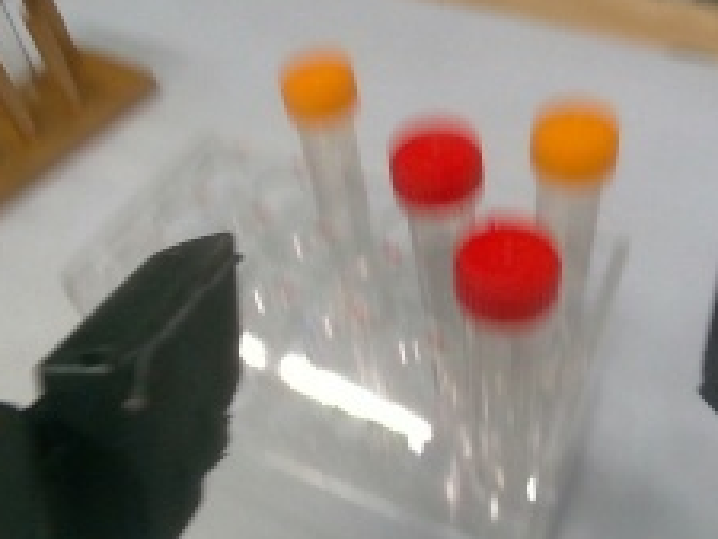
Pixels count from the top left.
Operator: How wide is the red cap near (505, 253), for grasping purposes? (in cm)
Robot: 1.9
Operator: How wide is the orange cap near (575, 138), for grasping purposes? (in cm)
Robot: 2.0
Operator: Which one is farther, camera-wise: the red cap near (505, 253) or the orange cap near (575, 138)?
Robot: orange cap
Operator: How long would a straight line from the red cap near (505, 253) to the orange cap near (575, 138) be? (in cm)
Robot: 4.4
